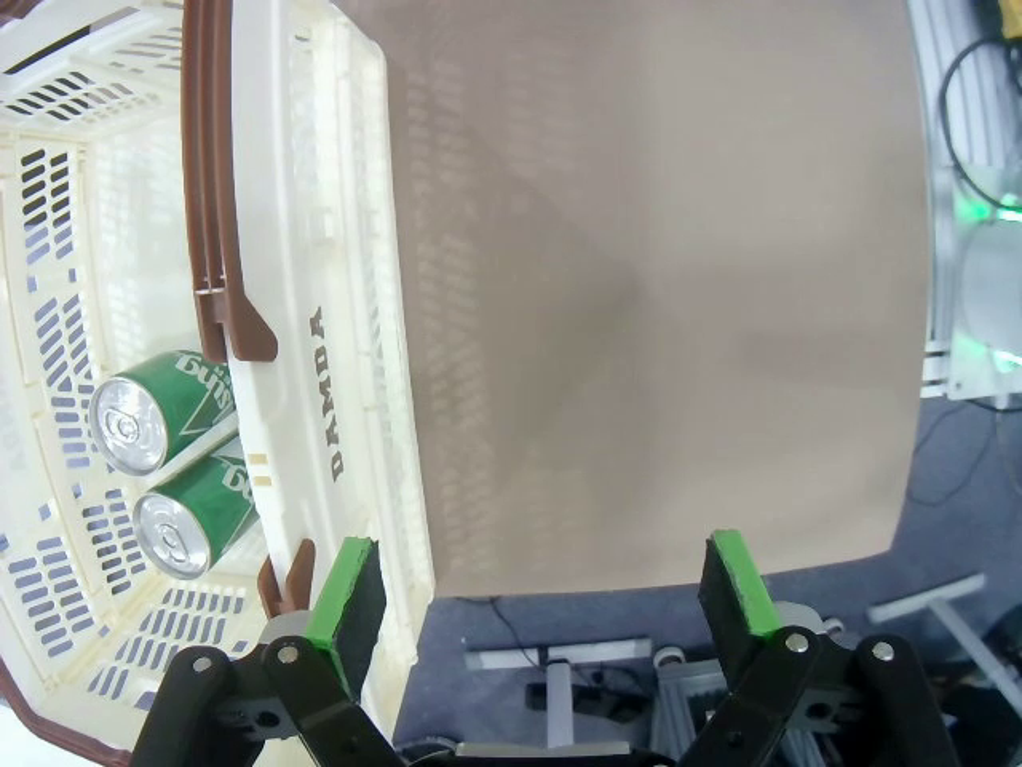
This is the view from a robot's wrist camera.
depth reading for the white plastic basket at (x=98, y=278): 347 mm
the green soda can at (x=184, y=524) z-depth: 250 mm
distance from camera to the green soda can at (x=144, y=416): 238 mm
